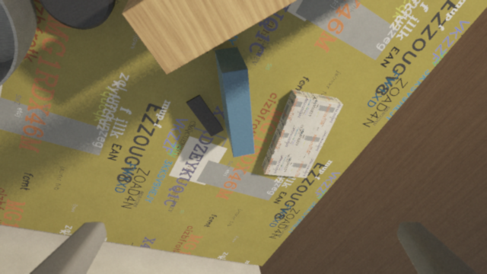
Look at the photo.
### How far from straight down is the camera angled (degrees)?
37

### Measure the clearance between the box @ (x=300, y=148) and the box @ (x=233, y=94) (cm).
6.2

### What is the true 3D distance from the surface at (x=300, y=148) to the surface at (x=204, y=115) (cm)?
19.5

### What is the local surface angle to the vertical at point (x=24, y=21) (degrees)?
4

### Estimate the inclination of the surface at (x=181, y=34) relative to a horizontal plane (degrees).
0

